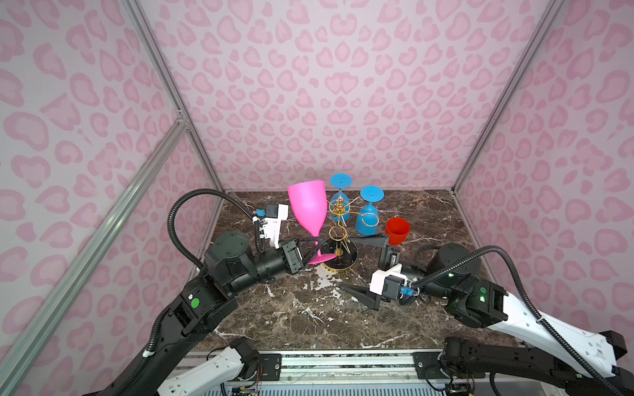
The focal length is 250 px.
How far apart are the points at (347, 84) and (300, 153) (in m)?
0.35
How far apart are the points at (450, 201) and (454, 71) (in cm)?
56.8
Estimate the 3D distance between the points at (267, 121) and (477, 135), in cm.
87.6
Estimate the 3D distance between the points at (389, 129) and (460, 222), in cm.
52.1
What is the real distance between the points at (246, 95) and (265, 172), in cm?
36.0
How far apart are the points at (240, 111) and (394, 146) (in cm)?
65.1
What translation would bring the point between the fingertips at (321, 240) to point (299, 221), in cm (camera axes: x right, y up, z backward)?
-4.8, 4.3, 1.1
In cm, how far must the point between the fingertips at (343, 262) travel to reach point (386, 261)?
8.8
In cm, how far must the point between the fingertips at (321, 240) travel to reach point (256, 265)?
15.2
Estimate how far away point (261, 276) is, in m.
0.46
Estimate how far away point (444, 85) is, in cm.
89.5
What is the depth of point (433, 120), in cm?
99.3
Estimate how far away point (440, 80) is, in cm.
87.9
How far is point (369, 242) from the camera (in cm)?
46.9
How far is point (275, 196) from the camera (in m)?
1.21
